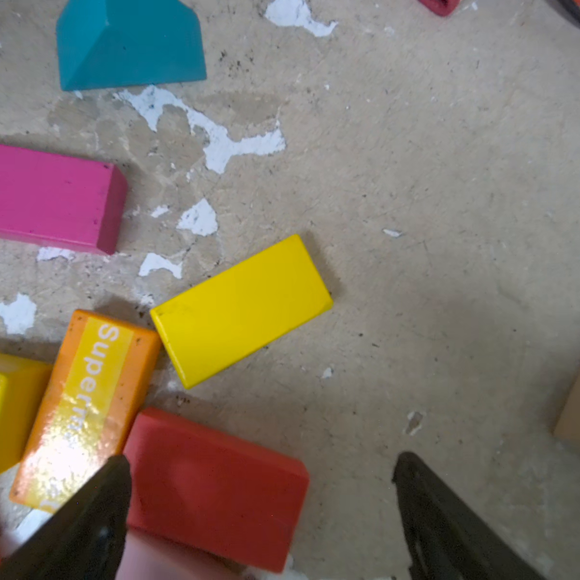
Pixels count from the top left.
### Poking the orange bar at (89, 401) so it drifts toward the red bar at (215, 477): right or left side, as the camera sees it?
left

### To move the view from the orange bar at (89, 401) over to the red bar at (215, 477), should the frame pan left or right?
right

